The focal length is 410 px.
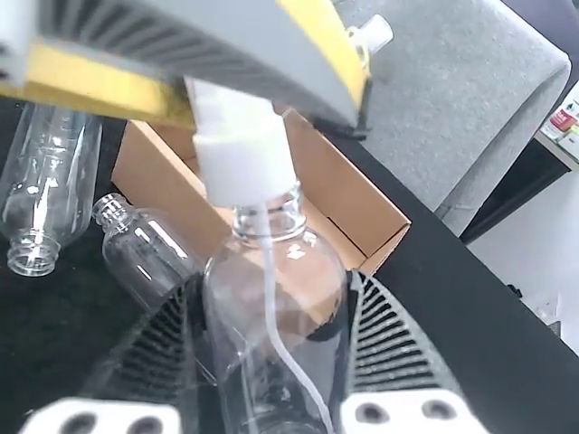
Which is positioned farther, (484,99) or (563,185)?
(563,185)

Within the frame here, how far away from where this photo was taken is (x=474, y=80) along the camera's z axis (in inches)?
18.10

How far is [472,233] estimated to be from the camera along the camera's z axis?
4.343 feet

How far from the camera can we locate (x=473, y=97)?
46.4 centimetres

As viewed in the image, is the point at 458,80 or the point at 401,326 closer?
the point at 401,326

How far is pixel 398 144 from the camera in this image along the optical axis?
1.652 feet

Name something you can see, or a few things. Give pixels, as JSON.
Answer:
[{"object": "clear bottle", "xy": [272, 281]}]

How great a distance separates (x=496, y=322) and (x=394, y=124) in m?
0.25

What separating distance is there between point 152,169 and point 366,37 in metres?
0.16

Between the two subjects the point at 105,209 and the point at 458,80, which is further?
the point at 458,80

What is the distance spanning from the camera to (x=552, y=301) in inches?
42.41

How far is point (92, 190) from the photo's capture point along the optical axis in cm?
22.0

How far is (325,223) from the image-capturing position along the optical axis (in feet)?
1.12

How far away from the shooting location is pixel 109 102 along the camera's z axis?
8.9cm

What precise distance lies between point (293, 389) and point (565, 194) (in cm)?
129.0

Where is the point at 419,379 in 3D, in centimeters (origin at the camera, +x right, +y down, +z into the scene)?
(2.7, 3.4, 8.3)

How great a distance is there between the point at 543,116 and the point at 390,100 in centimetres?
17.1

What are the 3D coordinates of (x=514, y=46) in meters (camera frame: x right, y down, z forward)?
(0.245, -0.177, 0.439)
